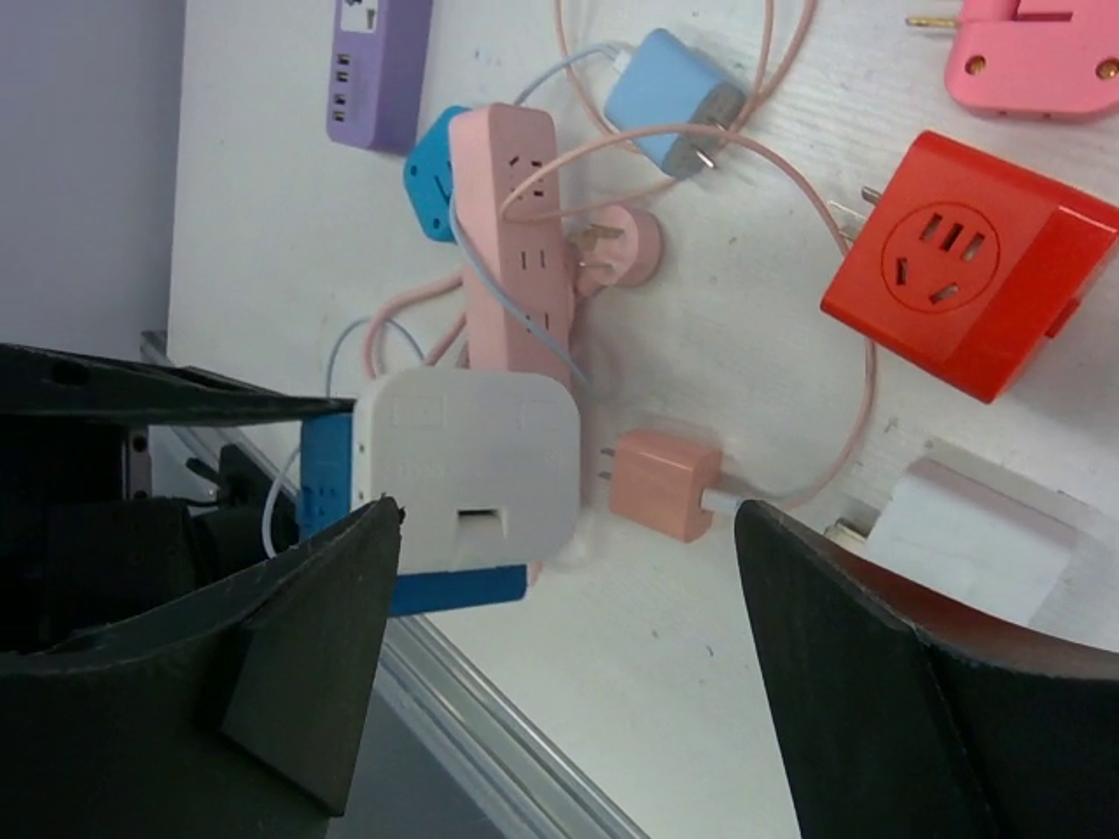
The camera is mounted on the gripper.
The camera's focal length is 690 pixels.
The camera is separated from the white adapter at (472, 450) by 19.2 cm.
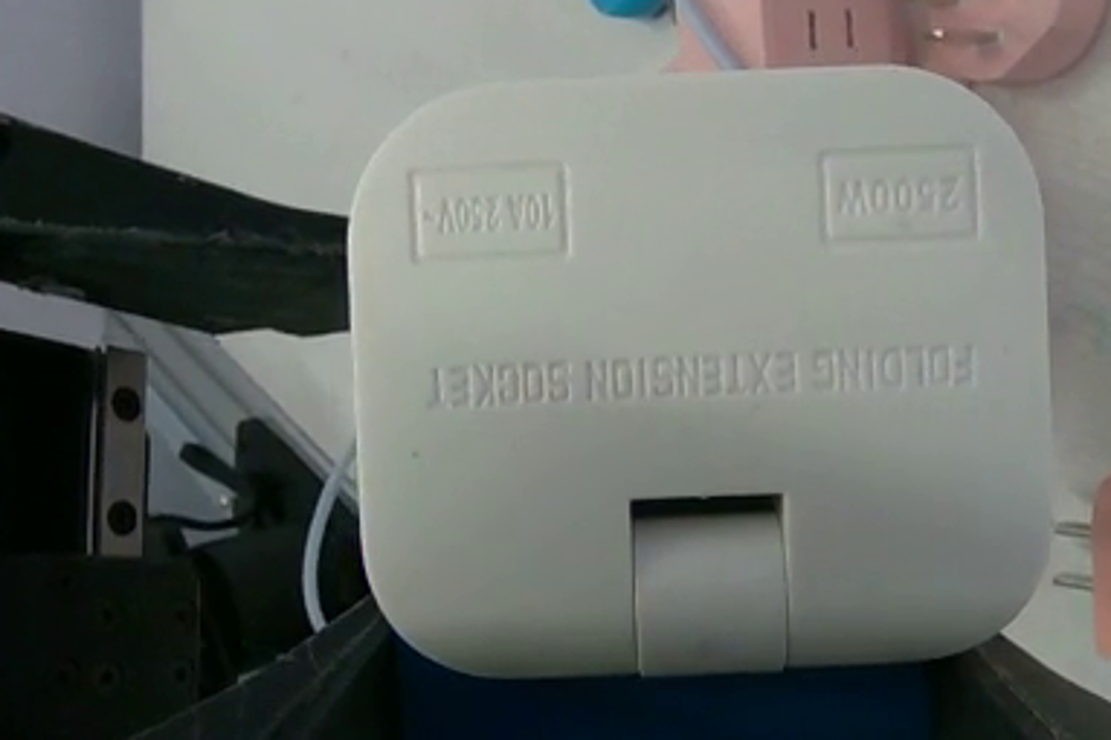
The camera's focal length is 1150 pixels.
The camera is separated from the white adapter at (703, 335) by 10.2 cm.
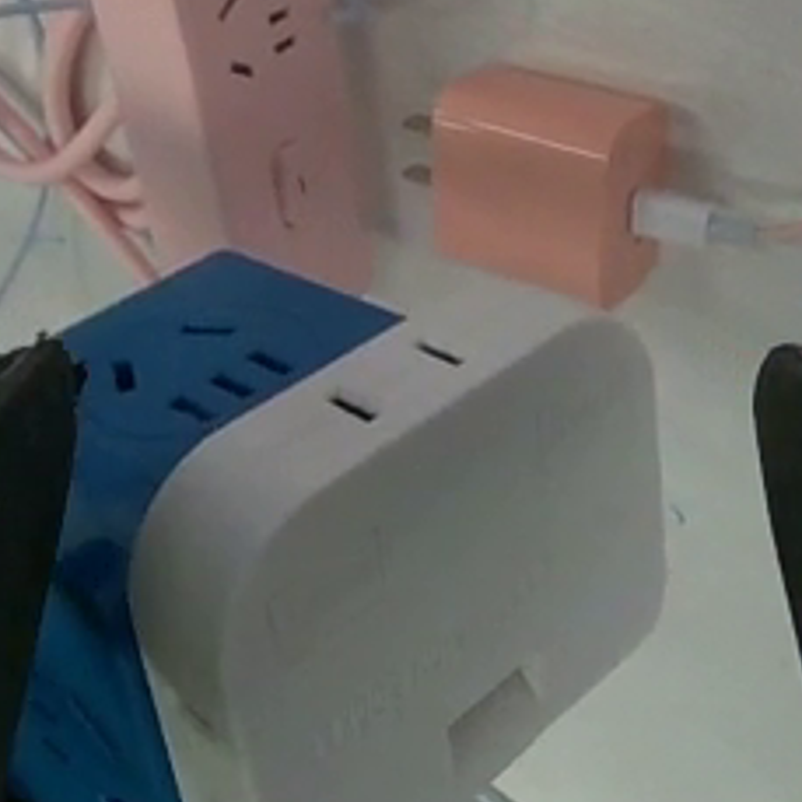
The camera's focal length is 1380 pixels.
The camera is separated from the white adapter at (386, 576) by 13.9 cm.
